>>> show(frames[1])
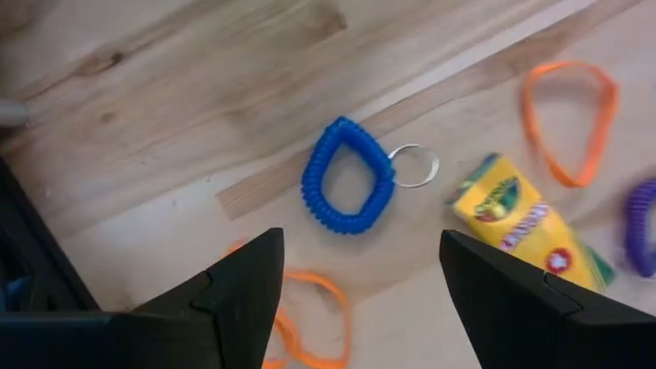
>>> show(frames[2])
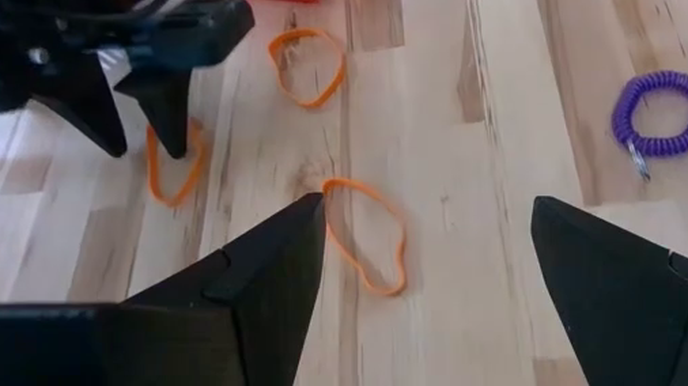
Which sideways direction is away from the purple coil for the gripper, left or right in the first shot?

Left

